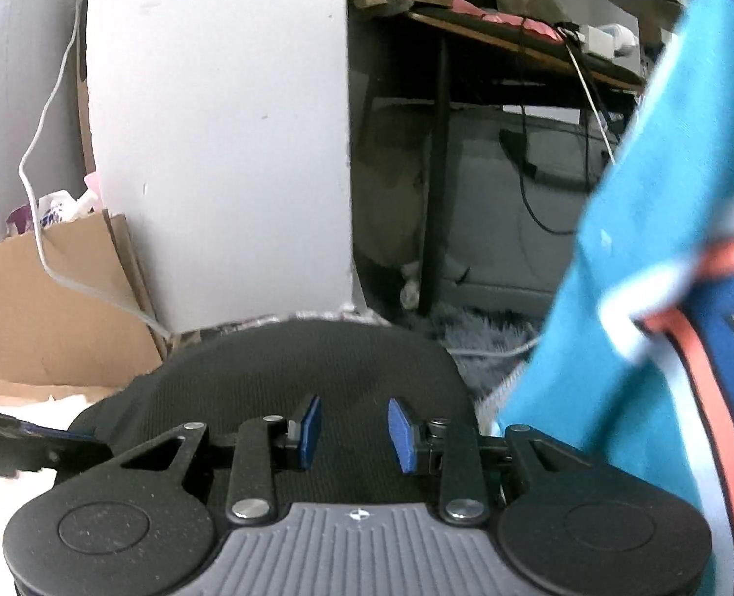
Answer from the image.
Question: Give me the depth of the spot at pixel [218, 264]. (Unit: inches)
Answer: 11.9 in

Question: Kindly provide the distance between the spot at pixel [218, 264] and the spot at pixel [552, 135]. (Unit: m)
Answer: 0.437 m

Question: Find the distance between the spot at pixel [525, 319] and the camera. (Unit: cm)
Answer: 47.9 cm

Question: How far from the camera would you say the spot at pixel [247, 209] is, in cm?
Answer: 28.3 cm

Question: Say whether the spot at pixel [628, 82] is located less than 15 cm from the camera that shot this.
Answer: No

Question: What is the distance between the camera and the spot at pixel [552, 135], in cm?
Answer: 41.0 cm

